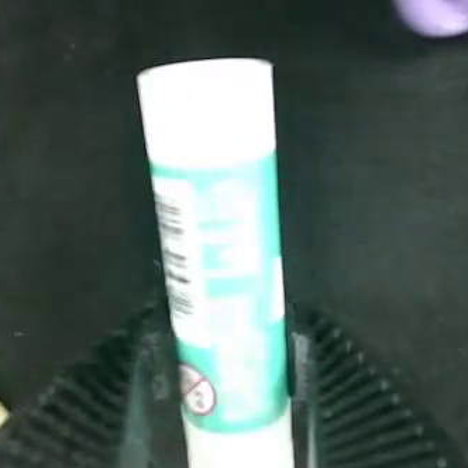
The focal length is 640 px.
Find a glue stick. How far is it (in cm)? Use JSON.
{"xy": [206, 109], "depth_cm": 10.7}
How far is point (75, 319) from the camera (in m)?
0.144
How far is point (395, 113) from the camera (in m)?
0.126
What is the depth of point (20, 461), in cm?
9.0
